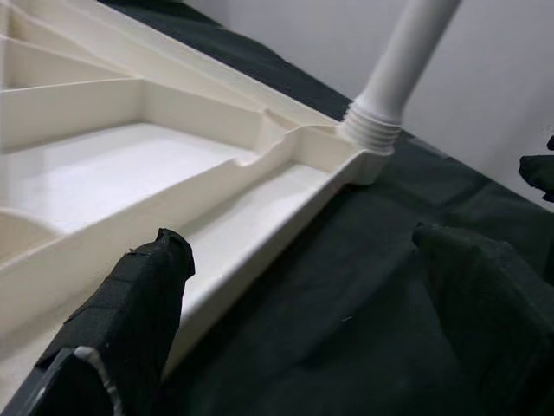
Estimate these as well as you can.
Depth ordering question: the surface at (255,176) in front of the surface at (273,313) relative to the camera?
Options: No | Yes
No

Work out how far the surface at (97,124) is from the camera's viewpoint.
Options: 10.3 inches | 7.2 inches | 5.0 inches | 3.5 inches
10.3 inches

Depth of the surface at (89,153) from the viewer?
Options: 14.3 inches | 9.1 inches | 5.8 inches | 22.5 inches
9.1 inches

